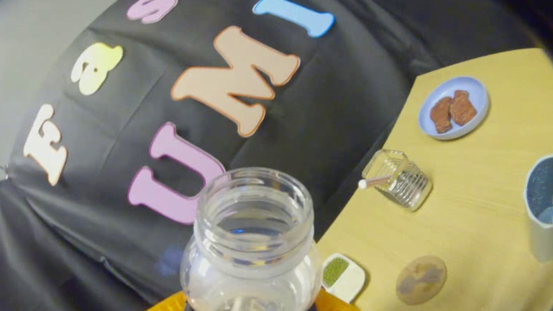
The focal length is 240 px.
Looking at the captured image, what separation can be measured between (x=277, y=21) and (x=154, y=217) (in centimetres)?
88.8

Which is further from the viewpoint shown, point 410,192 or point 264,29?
point 264,29

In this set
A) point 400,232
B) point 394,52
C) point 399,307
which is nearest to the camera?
point 399,307

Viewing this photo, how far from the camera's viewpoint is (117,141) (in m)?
0.645

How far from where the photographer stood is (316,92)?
2.426 ft

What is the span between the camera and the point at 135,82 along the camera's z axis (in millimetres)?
660

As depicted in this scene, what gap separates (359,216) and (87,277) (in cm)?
86.0

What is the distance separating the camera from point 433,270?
23.6 cm

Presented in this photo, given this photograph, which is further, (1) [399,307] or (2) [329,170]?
(2) [329,170]

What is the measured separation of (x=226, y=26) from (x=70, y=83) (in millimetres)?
647

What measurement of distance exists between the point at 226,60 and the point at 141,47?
0.331 metres

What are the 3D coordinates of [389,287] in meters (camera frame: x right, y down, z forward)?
(0.184, 0.220, 0.280)

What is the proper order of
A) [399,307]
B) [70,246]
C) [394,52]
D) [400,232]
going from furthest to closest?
1. [394,52]
2. [70,246]
3. [400,232]
4. [399,307]

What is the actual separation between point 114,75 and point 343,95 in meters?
0.788

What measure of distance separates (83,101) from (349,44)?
98.9cm

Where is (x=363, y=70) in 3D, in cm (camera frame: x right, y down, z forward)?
(31.2, -36.1, 76.0)

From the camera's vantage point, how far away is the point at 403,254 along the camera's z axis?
12.25 inches

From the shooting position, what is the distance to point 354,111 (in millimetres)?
752

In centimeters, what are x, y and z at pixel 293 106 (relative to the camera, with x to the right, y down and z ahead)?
(5.3, -17.6, 72.8)

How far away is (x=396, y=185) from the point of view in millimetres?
367

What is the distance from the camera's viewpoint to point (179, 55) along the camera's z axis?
2.241 ft

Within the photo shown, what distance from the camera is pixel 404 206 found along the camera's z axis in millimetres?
380

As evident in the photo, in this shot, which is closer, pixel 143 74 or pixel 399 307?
pixel 399 307
